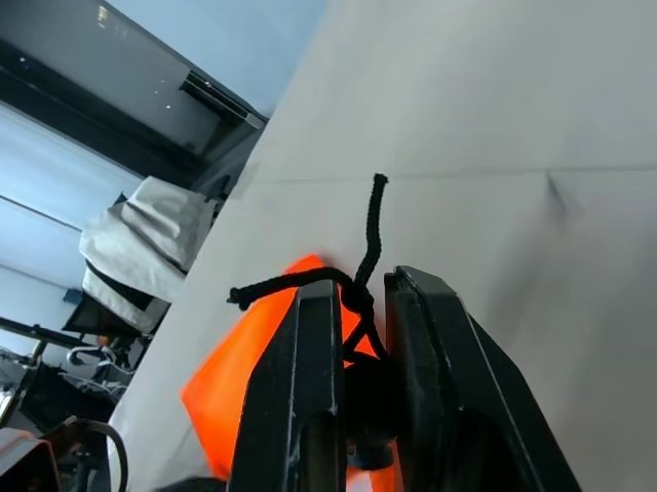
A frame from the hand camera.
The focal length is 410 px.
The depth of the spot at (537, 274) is 6.5 inches.
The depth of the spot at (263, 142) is 23.3 inches.
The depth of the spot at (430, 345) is 2.7 inches.
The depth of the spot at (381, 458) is 3.1 inches.
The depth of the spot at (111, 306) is 47.8 inches.
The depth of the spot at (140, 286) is 46.7 inches.
